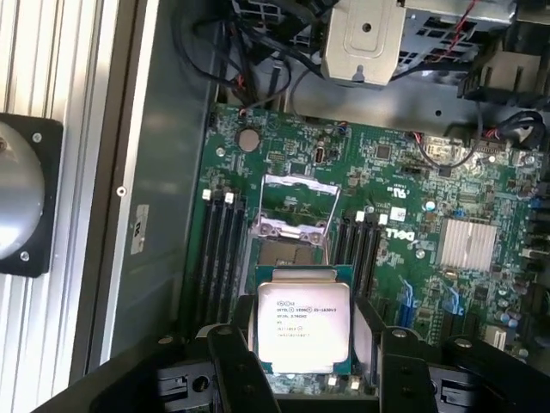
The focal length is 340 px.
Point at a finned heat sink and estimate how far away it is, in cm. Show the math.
Location: (468, 243)
Opposite edges: (439, 241), (493, 249)
Size in pixels = sqrt((493 - 439)^2 + (249 - 241)^2) = 55 px
Real size: about 4.7 cm
Depth = focal length * real size / size in pixels = 340 * 4.7 / 55 = 29.1 cm
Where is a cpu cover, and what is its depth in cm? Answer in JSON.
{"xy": [292, 202], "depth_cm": 31.0}
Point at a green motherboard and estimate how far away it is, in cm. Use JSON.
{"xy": [412, 285], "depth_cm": 30.8}
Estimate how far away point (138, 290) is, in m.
0.223
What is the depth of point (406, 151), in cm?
30.4
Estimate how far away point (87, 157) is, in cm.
33.9
